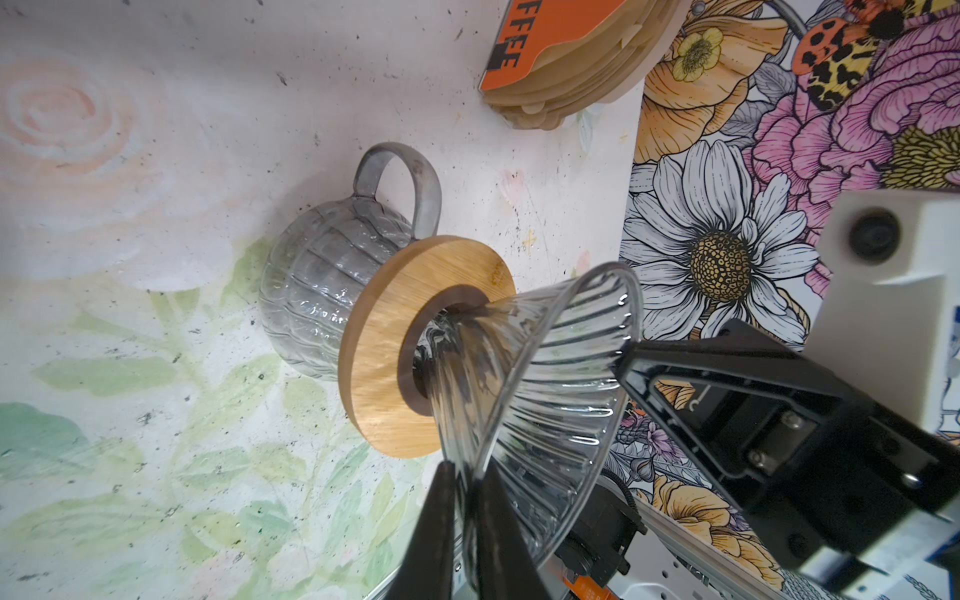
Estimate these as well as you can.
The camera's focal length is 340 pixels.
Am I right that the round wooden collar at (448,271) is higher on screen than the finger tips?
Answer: yes
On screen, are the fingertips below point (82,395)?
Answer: yes
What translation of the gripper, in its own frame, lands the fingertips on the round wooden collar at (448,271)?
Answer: 0.7 cm left, 2.8 cm up and 7.3 cm forward
